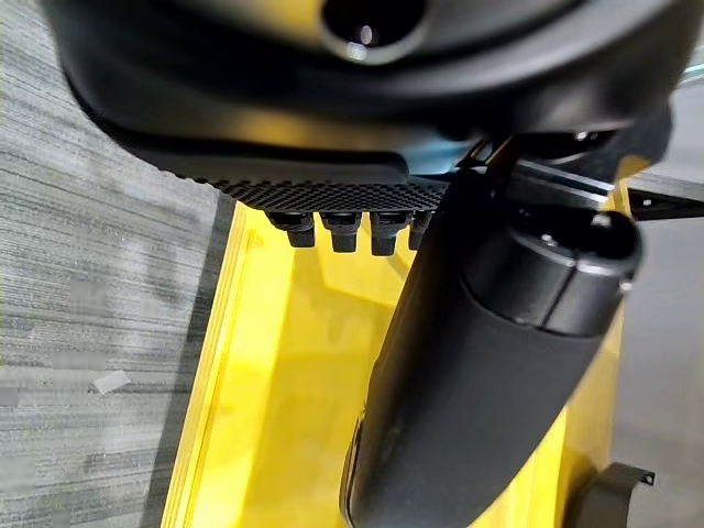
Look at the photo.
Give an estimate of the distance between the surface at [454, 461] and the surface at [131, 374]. 63.7 cm
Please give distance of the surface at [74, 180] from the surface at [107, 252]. 11.0 cm
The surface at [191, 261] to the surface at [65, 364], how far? 23.3 cm
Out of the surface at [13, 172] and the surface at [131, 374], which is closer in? The surface at [13, 172]
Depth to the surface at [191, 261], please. 60.4 cm
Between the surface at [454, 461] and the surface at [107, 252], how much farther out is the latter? 43.6 cm
